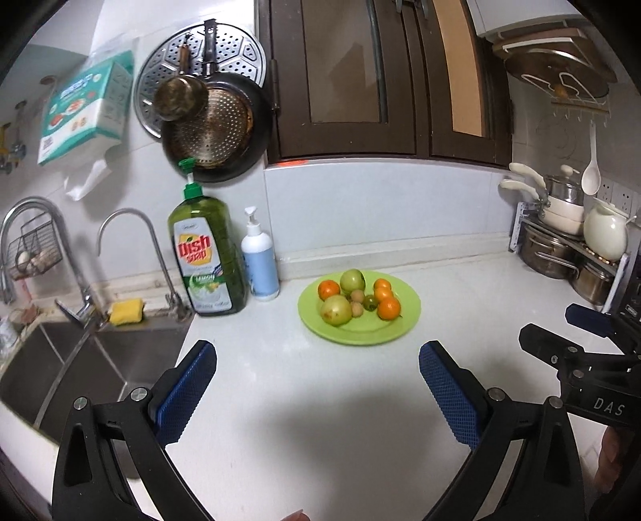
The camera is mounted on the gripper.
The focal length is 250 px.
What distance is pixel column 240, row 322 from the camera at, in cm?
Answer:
43.1 cm from the camera.
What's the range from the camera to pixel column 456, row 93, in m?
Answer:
The camera is 0.465 m from pixel column 456, row 93.
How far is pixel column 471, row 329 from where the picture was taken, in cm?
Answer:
Somewhere near 35.8 cm.
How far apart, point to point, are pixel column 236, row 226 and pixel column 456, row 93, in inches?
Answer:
27.1 in or so.
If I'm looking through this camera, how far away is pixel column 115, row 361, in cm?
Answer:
Looks like 46.0 cm.
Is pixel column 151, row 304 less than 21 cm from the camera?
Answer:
No.
